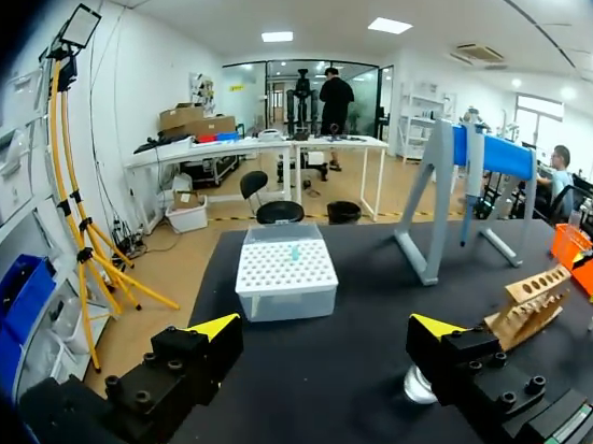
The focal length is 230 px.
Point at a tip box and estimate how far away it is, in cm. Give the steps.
Pixel: (285, 277)
Opposite edges: (236, 276), (332, 267)
Size in pixels = √((332 - 236)² + (276 - 267)²) = 96 px
Physical size ≈ 13.0 cm
Distance from the camera = focal length × physical size / size in pixels = 230 × 13.0 / 96 = 31.1 cm
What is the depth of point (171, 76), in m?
2.15
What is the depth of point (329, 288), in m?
0.28
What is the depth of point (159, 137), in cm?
149.5
